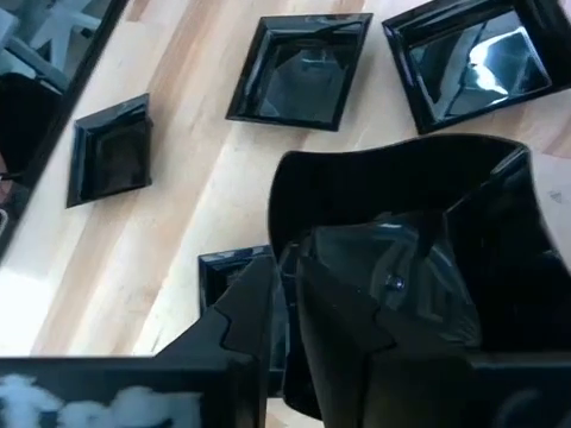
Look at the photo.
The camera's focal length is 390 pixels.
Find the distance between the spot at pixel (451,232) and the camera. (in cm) Approx. 14.3 centimetres.
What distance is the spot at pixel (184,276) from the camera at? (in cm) Approx. 20.2 centimetres.
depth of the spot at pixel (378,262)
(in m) Approx. 0.144 metres.
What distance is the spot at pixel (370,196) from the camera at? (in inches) Approx. 5.9 inches.
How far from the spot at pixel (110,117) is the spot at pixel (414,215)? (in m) Approx. 0.194 metres.
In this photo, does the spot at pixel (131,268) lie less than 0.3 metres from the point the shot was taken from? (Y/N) Y.
